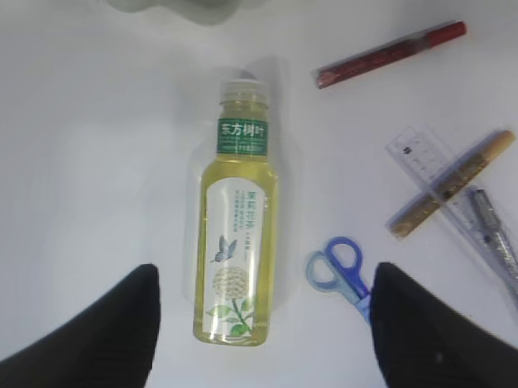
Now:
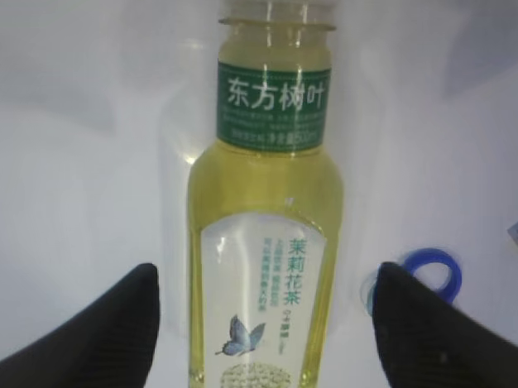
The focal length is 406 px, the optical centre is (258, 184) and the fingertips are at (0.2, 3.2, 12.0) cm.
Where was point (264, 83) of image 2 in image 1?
[236, 124]
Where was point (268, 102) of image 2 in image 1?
[238, 131]
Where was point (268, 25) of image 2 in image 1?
[238, 101]
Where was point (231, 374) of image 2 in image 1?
[219, 275]
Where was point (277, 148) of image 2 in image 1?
[243, 152]
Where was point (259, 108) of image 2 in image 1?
[234, 134]
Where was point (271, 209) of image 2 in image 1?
[239, 177]
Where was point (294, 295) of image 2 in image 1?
[251, 223]
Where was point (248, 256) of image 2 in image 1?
[228, 200]
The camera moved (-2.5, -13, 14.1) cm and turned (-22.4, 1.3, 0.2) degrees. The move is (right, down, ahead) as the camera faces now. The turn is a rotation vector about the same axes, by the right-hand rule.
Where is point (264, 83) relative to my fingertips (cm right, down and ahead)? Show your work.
Match in image 1: (236, 124)
Lens distortion: small
Corrected for the turn = (236, 124) rotated by (22.4, -1.3, -0.2) degrees = (222, -58)
Shift in y = -58 - 83 = -141 px
Pixels from centre = -58 - 184 = -242 px
Depth = (focal length * move down - pixels from centre * move ahead) / shift = (406 * (-13) - (-242) * 14.1) / (-141) = (-5278 - (-3412.2)) / (-141) = -1865.8 / (-141) = 13.2 cm
Right of the camera = (x - centre x) * depth / focal length = (264 - 258) * 13.2 / 406 = 0.2 cm
Down from the camera = (y - centre y) * depth / focal length = (83 - 184) * 13.2 / 406 = -3.3 cm
Offset = (right, down, depth) - fingertips = (0.2, -3.3, 13.2) - (0.2, 3.2, 12.0) = (0.0, -6.5, 1.2) cm
Between the fingers? no
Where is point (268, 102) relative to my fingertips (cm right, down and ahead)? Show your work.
Match in image 1: (238, 131)
Lens distortion: small
Corrected for the turn = (238, 131) rotated by (22.4, -1.3, -0.2) degrees = (225, -49)
Shift in y = -49 - 102 = -151 px
Pixels from centre = -49 - 184 = -233 px
Depth = (focal length * move down - pixels from centre * move ahead) / shift = (406 * (-13) - (-233) * 14.1) / (-151) = (-5278 - (-3285.3)) / (-151) = -1992.7 / (-151) = 13.2 cm
Right of the camera = (x - centre x) * depth / focal length = (268 - 258) * 13.2 / 406 = 0.3 cm
Down from the camera = (y - centre y) * depth / focal length = (102 - 184) * 13.2 / 406 = -2.7 cm
Offset = (right, down, depth) - fingertips = (0.3, -2.7, 13.2) - (0.2, 3.2, 12.0) = (0.1, -5.9, 1.2) cm
Between the fingers? no
